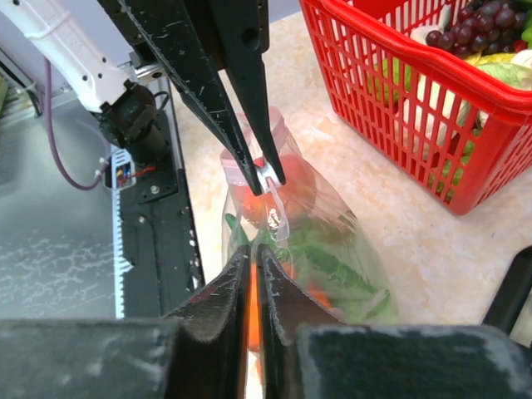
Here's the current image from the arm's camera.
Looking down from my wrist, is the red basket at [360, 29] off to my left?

no

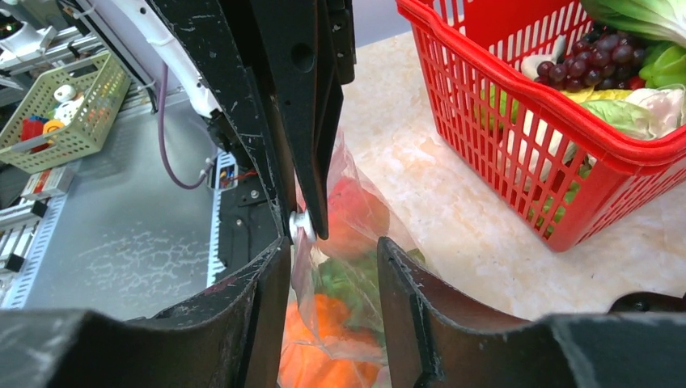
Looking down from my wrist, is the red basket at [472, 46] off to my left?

no

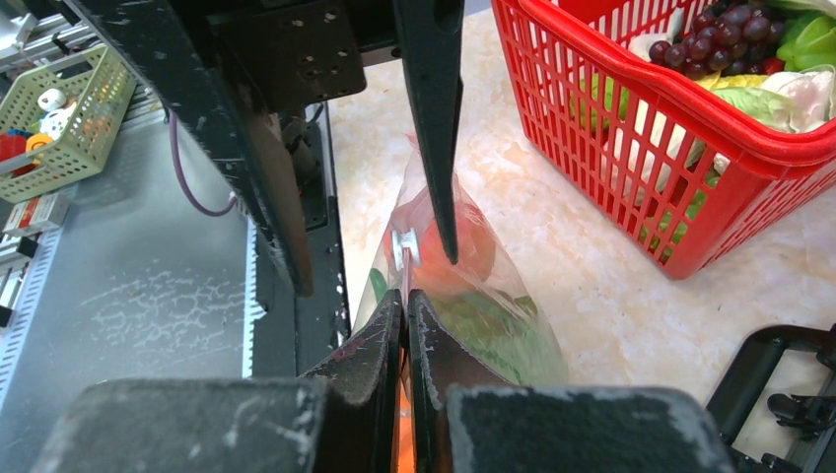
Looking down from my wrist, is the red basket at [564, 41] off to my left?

no

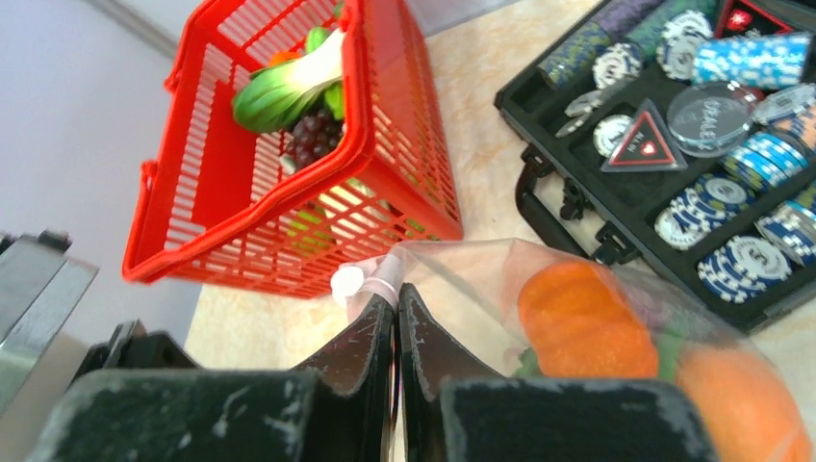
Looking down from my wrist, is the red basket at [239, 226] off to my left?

yes

